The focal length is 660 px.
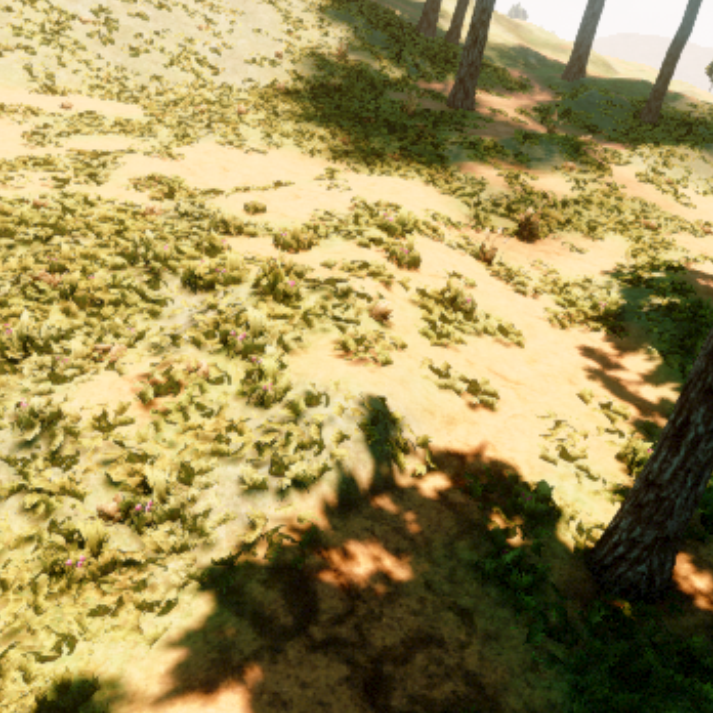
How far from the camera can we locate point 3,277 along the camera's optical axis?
11495 millimetres

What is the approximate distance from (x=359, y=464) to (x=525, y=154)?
17.1 m

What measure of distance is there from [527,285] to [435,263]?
2.12 metres

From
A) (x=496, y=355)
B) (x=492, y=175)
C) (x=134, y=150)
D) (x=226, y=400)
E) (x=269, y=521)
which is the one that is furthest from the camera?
(x=492, y=175)

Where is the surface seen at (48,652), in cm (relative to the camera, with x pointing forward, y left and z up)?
(544, 247, -242)

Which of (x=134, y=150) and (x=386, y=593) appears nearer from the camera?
(x=386, y=593)

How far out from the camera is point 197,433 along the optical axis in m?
7.78

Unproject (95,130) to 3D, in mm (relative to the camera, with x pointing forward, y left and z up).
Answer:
(19749, 7177, 6245)

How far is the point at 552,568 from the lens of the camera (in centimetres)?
669

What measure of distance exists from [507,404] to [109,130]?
49.9 feet

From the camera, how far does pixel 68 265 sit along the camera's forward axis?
1135 centimetres

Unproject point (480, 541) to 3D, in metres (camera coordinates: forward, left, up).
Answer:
(6.91, -1.36, -2.03)

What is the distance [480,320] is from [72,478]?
6855 mm

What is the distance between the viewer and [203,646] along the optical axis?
5503mm

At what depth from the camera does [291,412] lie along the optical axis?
7803 mm

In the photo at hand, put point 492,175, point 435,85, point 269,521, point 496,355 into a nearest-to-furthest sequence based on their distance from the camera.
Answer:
1. point 269,521
2. point 496,355
3. point 492,175
4. point 435,85

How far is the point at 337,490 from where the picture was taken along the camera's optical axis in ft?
23.3

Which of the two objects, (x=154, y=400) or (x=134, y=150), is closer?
(x=154, y=400)

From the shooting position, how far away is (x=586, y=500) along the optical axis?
781 cm

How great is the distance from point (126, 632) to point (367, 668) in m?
2.07

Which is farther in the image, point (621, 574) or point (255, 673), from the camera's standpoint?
point (621, 574)

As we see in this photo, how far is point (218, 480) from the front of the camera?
23.3 ft

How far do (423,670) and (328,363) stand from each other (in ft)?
14.2
